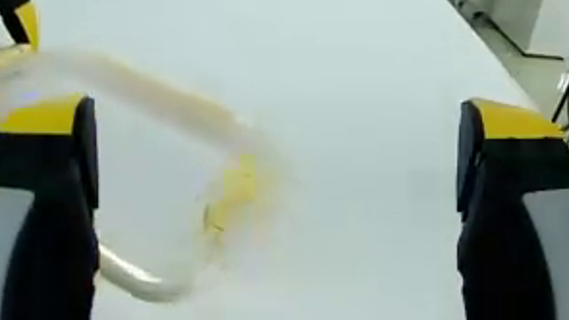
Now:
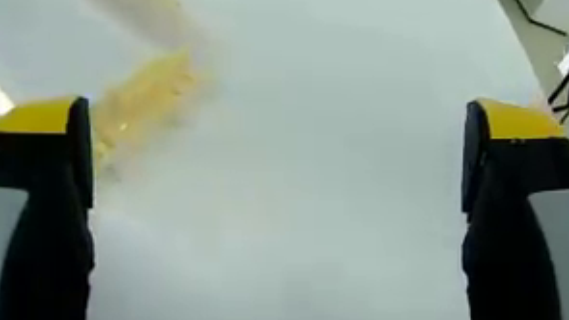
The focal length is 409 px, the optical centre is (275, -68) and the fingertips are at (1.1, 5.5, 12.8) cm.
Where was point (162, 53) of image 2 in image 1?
[228, 157]
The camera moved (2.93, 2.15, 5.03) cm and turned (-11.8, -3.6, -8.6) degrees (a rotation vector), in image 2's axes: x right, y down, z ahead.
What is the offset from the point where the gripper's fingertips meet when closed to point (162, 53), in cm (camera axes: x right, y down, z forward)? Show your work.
Match in image 1: (228, 157)
Lens distortion: noticeable, but triangulation still works here
Without the rotation = (228, 157) rotated by (11.8, 3.6, 8.6) degrees = (232, 50)
Parallax in x = 232 - 162 = 70 px
Pixels from centre = 232 - 275 = -43 px
Depth = (focal length * move right - pixels from centre * move ahead) / parallax = (409 * 2.93 - (-43) * 5.03) / 70 = (1198.37 - (-216.29)) / 70 = 1414.66 / 70 = 20.2 cm
Right of the camera ≈ -5.9 cm
Down from the camera ≈ 6.4 cm
From the fingertips = (right, down, depth) - fingertips = (-5.9, 6.4, 20.2) - (1.1, 5.5, 12.8) = (-7.0, 0.9, 7.4) cm
Would the fingertips close on that exact spot? no
